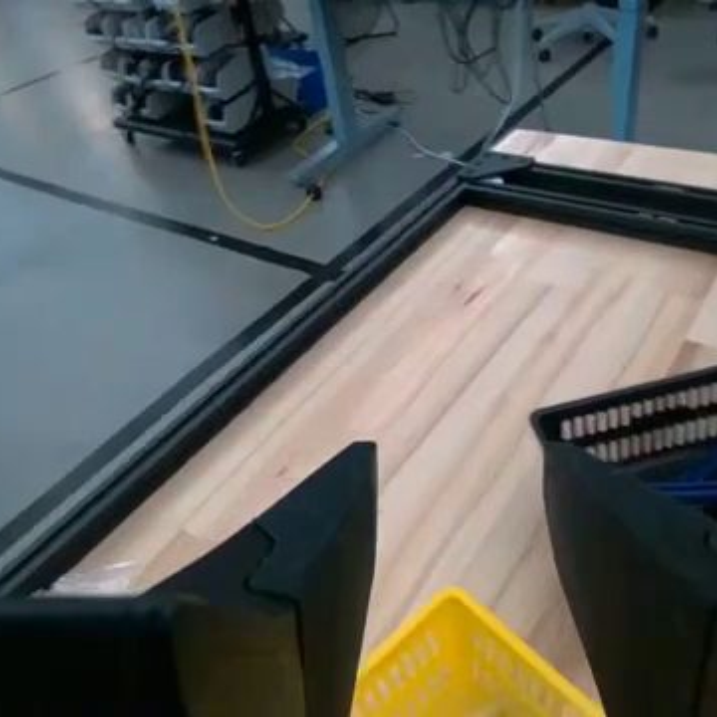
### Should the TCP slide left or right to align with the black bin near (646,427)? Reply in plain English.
Should be right.

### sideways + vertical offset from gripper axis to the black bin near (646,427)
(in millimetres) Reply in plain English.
Shift 127 mm to the right and 104 mm down.

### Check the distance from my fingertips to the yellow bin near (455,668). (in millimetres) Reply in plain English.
I estimate 214 mm.

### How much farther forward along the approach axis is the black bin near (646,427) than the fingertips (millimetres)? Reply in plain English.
Roughly 239 mm.

